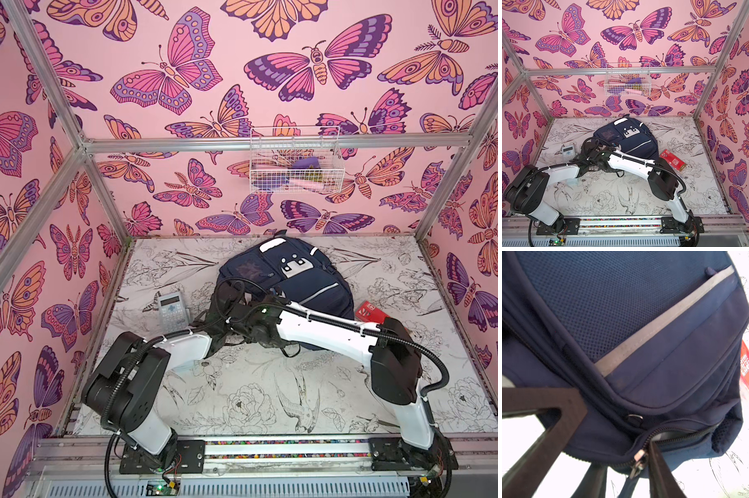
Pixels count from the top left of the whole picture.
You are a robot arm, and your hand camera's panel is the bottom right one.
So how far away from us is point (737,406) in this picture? Approximately 161 mm.
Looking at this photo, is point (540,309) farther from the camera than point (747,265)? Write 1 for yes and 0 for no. 0
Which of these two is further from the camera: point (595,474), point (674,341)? Point (674,341).
